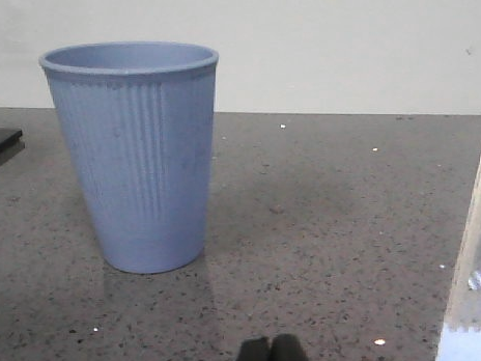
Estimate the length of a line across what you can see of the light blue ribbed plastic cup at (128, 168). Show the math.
Actual size ≈ 12.4 cm
Endpoints: (128, 43), (128, 271)
Size in the image = 271 - 43 = 228 px
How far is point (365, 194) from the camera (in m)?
0.369
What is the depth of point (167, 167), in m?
0.239
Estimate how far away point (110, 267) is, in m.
0.277
